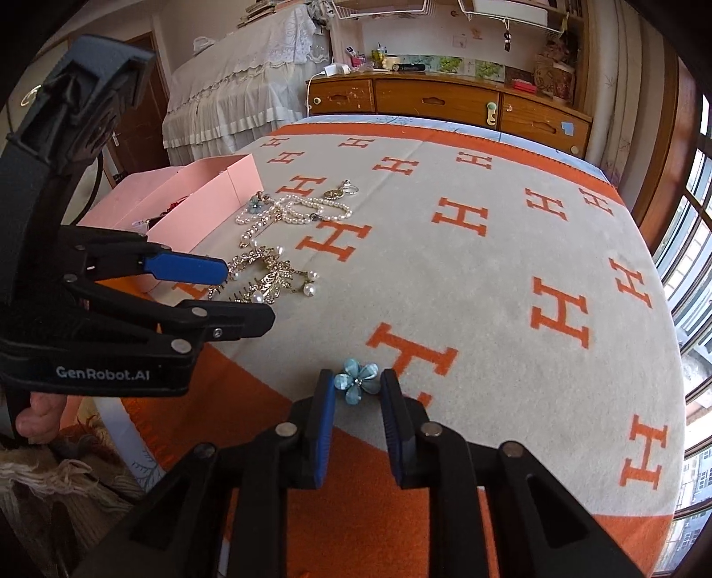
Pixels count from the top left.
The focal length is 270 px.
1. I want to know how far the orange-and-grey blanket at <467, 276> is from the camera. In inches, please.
6.6 inches
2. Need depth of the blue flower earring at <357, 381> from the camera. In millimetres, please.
124 millimetres
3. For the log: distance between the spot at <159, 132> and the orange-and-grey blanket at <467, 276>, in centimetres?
360.1 centimetres
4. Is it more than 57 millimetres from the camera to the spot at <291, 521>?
yes
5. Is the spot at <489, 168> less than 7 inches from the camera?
no
